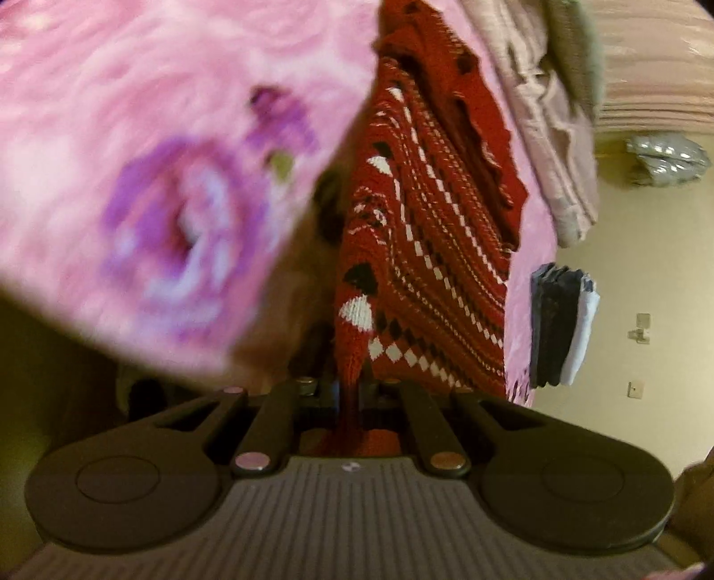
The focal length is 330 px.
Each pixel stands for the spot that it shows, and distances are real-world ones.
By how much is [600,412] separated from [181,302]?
83.42 inches

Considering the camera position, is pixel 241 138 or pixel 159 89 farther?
pixel 241 138

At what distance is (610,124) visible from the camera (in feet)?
5.24

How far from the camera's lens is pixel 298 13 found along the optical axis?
8.07 inches

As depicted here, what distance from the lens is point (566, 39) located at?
50.4 cm

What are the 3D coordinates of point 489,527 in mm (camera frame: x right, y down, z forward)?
(24, 40, 41)

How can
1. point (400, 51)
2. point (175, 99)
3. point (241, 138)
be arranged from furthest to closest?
point (400, 51)
point (241, 138)
point (175, 99)

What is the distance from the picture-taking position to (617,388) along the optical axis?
1415 millimetres

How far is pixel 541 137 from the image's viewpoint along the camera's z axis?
74.3 centimetres

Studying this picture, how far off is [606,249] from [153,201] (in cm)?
253.0

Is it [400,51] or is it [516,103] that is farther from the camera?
[516,103]

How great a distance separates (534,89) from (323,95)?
2.284ft

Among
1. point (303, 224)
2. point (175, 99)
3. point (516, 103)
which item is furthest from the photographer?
point (516, 103)

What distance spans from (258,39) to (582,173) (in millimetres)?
1115

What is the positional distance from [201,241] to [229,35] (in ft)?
0.46

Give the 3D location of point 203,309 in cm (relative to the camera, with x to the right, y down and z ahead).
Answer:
(-7.8, 1.2, 17.1)

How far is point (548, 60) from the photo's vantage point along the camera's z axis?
0.60m

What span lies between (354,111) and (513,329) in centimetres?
60.5

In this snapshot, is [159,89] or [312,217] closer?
[159,89]

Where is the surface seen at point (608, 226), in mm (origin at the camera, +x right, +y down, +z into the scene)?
(1894, -444, 1849)

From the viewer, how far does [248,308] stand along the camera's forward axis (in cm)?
19.3

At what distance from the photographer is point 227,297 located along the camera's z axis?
0.18m

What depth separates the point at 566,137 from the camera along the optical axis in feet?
2.36
